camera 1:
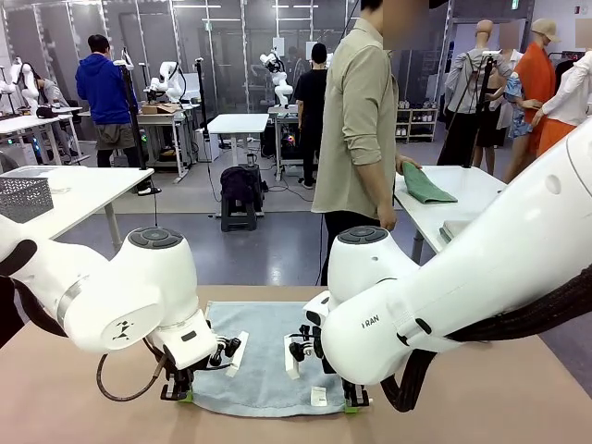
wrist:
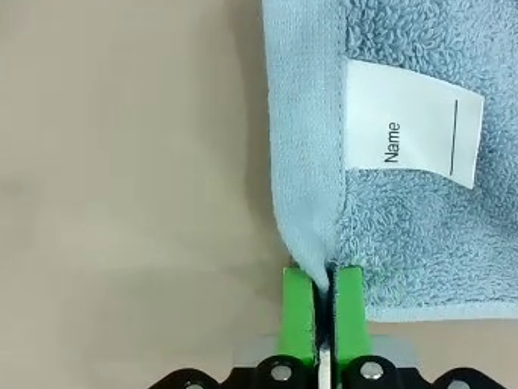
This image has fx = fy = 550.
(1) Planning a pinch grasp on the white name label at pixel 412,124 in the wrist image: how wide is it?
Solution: 2.5cm.
